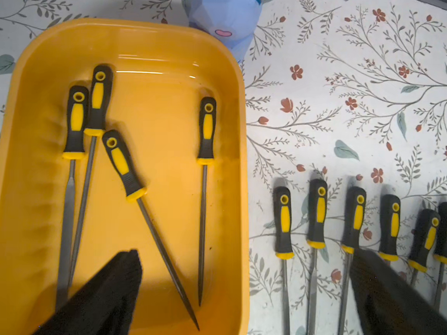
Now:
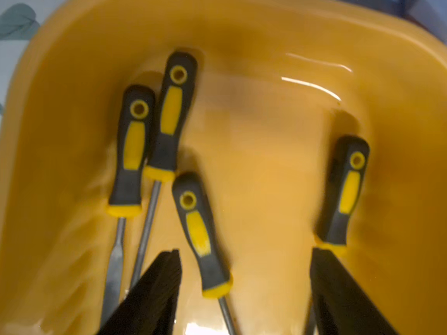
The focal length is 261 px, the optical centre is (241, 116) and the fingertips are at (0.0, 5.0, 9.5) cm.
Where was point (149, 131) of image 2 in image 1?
[85, 109]
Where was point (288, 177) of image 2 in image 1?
[175, 126]
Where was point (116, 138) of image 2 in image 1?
[66, 113]
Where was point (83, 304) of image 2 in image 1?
[49, 222]
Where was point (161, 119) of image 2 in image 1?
[92, 101]
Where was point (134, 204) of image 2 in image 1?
[80, 151]
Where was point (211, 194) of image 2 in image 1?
[128, 142]
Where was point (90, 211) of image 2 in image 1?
[52, 161]
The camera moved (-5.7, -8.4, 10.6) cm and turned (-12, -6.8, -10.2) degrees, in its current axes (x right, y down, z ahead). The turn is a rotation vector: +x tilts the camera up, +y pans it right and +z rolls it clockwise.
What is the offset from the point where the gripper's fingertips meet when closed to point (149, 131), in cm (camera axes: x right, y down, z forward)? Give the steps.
In image 1: (85, 109)
Lens distortion: small
Without the rotation = (85, 109) rotated by (12, 6.8, 10.2) degrees = (128, 31)
Shift in y = 31 - 131 = -100 px
Pixels from centre = 31 - 116 = -85 px
Depth = (focal length * move down - pixels from centre * move ahead) / shift = (261 * (-8.4) - (-85) * 10.6) / (-100) = (-2192.4 - (-901)) / (-100) = -1291.4 / (-100) = 12.9 cm
Right of the camera = (x - centre x) * depth / focal length = (149 - 241) * 12.9 / 261 = -4.5 cm
Down from the camera = (y - centre y) * depth / focal length = (131 - 116) * 12.9 / 261 = 0.7 cm
From the fingertips = (right, down, depth) - fingertips = (-4.5, 0.7, 12.9) - (0.0, 5.0, 9.5) = (-4.5, -4.3, 3.4) cm
Between the fingers? no
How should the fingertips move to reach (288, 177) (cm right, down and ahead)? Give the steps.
In image 1: (175, 126)
Lens distortion: small
Without the rotation = (175, 126) rotated by (12, 6.8, 10.2) degrees = (210, 62)
Shift in y = 62 - 177 = -115 px
Pixels from centre = 62 - 116 = -54 px
Depth = (focal length * move down - pixels from centre * move ahead) / shift = (261 * (-8.4) - (-54) * 10.6) / (-115) = (-2192.4 - (-572.4)) / (-115) = -1620 / (-115) = 14.1 cm
Right of the camera ~ 2.6 cm
Down from the camera ~ 3.1 cm
From the fingertips = (right, down, depth) - fingertips = (2.6, 3.1, 14.1) - (0.0, 5.0, 9.5) = (2.6, -1.9, 4.6) cm
Between the fingers? no
